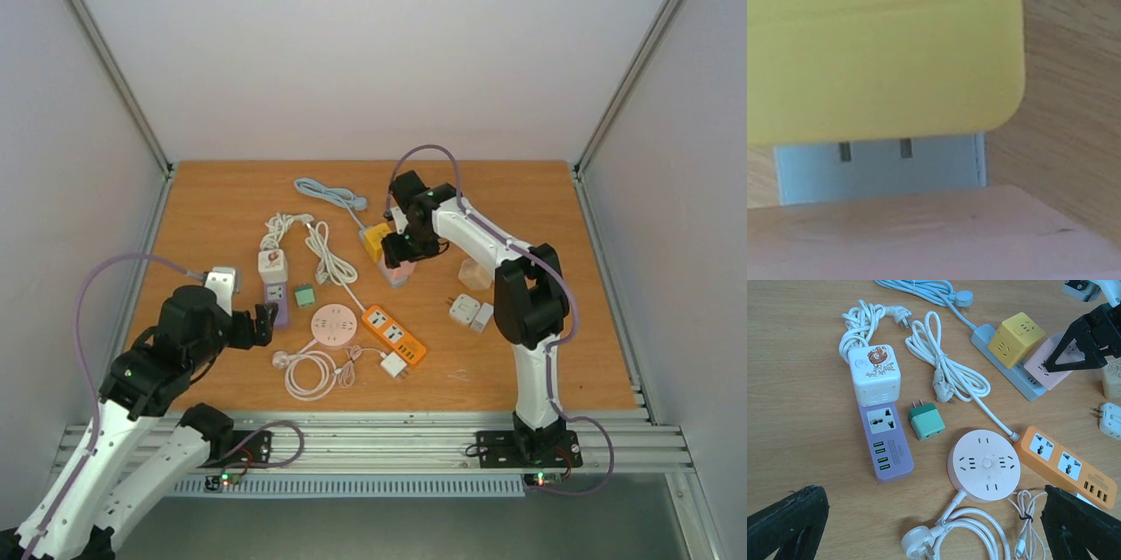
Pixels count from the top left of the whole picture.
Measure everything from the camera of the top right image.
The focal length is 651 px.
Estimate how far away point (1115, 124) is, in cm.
15.0
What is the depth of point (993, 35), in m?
0.069
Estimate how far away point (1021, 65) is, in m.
0.069
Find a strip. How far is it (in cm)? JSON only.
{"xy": [884, 162], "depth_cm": 13.3}
